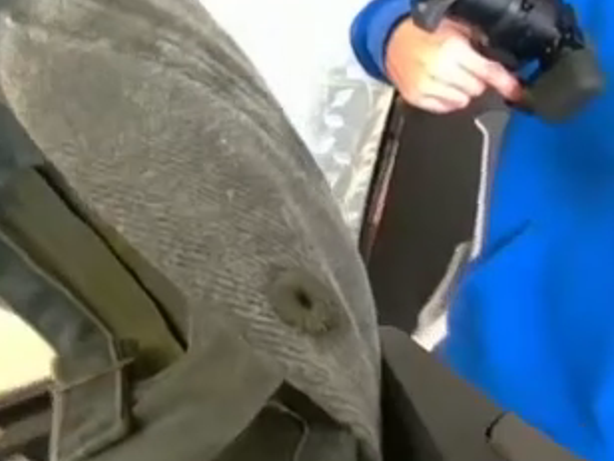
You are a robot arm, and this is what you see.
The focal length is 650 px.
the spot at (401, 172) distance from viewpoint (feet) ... 7.3
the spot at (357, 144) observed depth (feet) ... 7.4
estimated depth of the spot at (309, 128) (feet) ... 7.5
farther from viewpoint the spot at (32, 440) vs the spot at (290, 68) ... spot at (290, 68)
